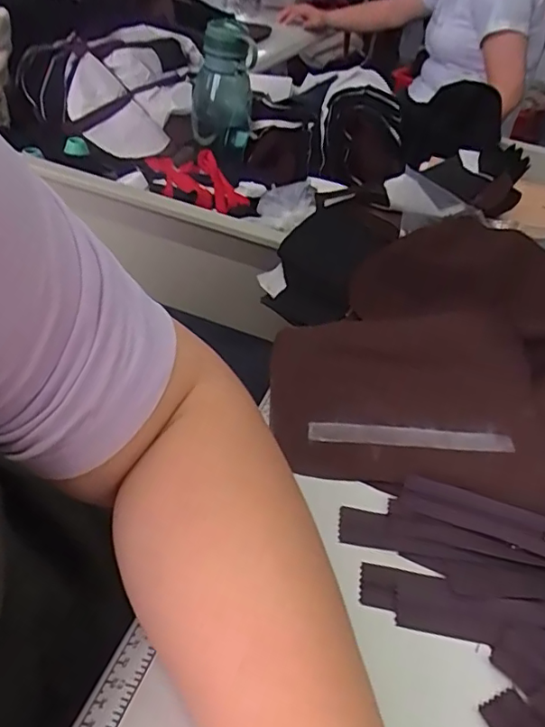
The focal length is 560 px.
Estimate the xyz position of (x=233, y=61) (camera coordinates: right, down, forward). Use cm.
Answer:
(-5.5, -42.3, 77.9)

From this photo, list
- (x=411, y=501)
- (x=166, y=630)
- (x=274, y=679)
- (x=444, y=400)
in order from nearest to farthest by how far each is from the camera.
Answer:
(x=274, y=679) < (x=166, y=630) < (x=411, y=501) < (x=444, y=400)

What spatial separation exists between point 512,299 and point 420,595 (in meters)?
0.28

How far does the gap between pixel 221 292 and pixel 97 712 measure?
49.1 centimetres

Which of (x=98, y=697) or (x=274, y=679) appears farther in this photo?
(x=98, y=697)

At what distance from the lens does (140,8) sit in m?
1.04

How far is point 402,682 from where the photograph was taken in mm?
280

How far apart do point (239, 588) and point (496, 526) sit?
0.599ft

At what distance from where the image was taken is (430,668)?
286 millimetres

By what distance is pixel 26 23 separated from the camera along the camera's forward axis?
0.97 metres

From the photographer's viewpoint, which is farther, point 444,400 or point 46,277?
point 444,400

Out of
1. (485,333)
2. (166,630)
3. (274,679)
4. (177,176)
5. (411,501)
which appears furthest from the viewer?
(177,176)

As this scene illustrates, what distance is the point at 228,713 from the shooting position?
0.22m

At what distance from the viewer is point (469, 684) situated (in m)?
0.28

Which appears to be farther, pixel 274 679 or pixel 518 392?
pixel 518 392

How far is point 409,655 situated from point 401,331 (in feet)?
0.84

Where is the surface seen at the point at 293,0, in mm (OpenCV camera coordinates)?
(56, -965, 1478)

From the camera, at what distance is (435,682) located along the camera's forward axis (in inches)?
11.09

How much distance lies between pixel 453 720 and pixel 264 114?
33.97 inches

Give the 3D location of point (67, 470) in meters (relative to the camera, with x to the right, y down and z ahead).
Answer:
(-0.100, 0.052, 0.272)

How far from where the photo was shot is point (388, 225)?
54.2cm

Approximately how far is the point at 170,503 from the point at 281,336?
243 mm

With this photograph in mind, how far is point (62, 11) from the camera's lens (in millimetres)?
984
